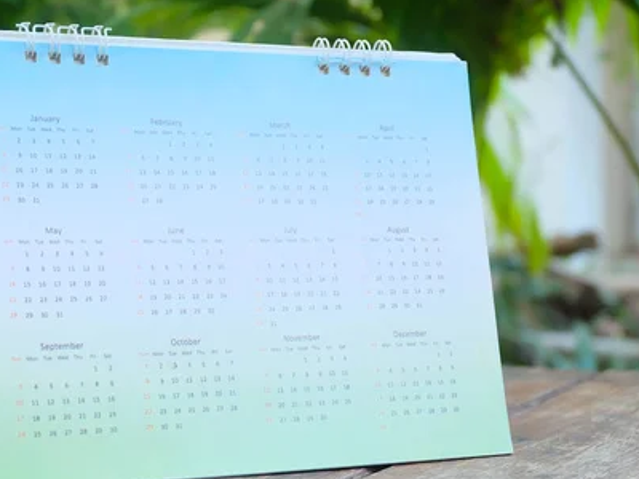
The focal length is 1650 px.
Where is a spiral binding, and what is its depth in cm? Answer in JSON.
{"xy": [63, 39], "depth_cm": 55.3}
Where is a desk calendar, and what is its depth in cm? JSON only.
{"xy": [195, 259], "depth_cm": 55.8}
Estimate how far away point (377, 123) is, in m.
0.591
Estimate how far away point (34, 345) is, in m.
0.533
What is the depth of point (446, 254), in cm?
58.9
